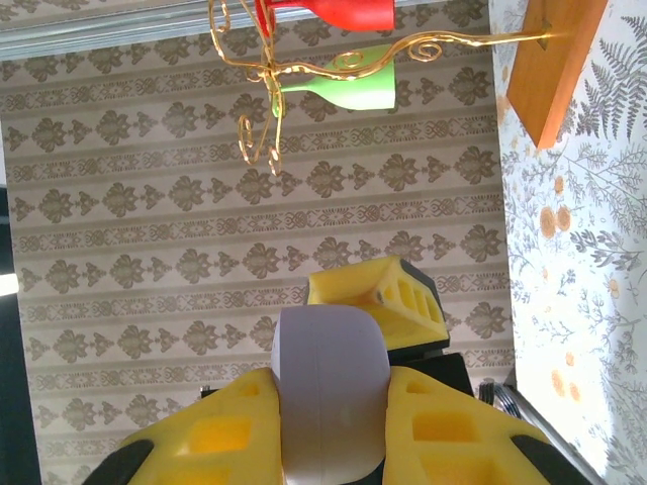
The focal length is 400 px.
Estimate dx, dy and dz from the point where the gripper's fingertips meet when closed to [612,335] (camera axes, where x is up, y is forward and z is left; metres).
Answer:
(-0.054, 0.280, -0.272)

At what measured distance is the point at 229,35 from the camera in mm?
747

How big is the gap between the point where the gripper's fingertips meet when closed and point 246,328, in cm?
70.2

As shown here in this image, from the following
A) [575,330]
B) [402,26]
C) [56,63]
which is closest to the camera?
[575,330]

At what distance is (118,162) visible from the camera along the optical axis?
2.542ft

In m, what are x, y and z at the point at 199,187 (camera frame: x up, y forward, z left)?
(0.106, 0.761, 0.245)

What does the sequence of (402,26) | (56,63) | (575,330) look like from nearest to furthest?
(575,330), (402,26), (56,63)

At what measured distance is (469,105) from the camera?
707mm

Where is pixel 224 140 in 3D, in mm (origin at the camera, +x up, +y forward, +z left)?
(194, 753, 194)

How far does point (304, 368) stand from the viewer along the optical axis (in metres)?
0.089

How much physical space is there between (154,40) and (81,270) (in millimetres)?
478

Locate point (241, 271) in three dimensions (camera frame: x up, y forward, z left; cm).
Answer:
(-5.6, 76.1, 16.4)

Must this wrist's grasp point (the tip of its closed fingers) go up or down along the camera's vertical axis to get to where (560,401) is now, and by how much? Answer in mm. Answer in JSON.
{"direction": "down", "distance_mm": 165}

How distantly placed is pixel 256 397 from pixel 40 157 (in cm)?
93.3

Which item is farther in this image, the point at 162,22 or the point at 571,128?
the point at 162,22

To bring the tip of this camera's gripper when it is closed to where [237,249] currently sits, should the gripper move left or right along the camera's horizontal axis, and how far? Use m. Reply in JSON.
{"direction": "left", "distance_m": 0.173}

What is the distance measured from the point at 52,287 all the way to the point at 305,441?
910mm

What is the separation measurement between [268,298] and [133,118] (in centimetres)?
44.1

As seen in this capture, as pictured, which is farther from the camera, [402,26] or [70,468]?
[70,468]

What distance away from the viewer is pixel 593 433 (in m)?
0.421

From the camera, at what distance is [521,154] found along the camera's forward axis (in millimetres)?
545

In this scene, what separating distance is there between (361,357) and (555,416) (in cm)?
54.6

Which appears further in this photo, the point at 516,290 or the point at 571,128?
the point at 516,290

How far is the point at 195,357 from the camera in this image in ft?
2.550

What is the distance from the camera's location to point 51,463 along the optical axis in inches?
32.62

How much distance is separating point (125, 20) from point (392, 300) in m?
0.834

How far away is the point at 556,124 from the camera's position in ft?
1.415
